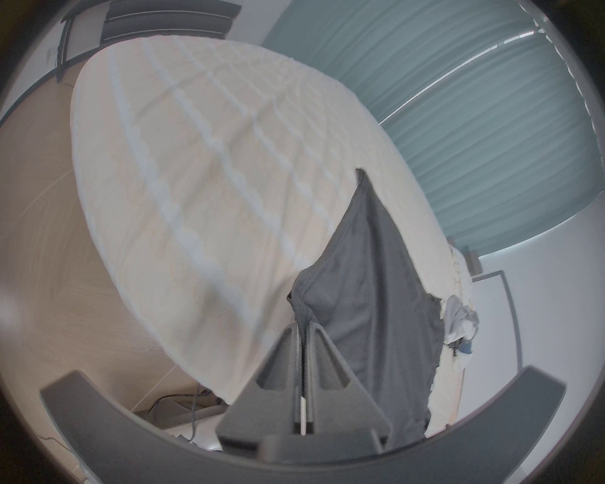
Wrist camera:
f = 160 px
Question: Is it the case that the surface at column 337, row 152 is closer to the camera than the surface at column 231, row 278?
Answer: no

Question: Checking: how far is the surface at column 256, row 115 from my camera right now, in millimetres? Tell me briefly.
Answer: Depth: 202 millimeters.

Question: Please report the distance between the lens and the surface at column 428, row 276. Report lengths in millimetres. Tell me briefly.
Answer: I'd estimate 447 millimeters.

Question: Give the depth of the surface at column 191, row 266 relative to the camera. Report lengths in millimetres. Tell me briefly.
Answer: 111 millimeters.

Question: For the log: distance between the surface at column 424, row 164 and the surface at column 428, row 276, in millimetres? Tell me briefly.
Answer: Best guess: 1264 millimeters.

